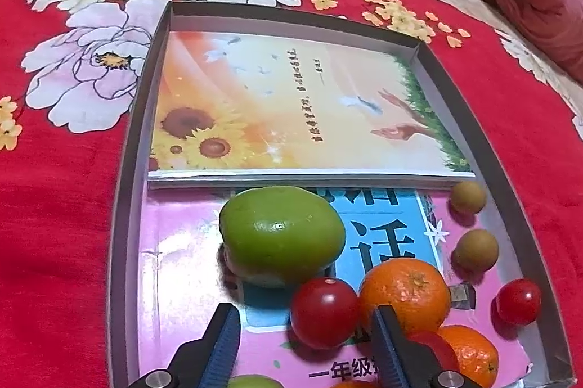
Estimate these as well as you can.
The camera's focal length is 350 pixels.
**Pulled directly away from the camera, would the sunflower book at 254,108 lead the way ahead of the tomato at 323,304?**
yes

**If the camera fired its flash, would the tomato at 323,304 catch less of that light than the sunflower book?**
no

